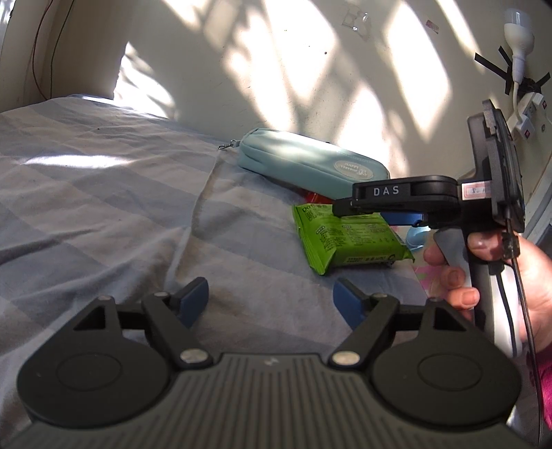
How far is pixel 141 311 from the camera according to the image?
85mm

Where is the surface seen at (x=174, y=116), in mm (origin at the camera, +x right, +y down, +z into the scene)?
(-180, -201, 433)

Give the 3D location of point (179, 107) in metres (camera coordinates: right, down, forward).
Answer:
(-0.166, -0.214, 0.425)

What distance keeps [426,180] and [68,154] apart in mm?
333

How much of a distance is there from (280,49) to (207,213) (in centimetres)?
32.7

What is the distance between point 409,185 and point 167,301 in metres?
0.16

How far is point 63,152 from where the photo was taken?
0.21m

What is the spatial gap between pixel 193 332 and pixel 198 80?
0.42m

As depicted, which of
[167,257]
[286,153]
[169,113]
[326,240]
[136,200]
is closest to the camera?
[167,257]

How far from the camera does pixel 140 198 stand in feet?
0.68

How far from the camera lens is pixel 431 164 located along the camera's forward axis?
45.3 cm

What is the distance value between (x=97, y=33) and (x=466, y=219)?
65.1cm

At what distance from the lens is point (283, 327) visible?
0.16m

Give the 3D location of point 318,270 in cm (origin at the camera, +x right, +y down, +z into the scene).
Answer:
(4.3, 4.2, 21.9)

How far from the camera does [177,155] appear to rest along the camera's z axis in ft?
1.00

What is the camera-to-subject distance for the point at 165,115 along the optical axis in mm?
432

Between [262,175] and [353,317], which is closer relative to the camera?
[353,317]

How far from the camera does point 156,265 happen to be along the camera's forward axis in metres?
0.15

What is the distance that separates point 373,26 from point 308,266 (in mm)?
420

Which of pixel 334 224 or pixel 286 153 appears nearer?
pixel 334 224

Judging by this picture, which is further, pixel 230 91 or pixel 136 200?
pixel 230 91

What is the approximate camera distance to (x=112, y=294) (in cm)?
12.2

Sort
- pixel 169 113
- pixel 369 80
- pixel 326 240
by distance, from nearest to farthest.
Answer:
pixel 326 240, pixel 369 80, pixel 169 113
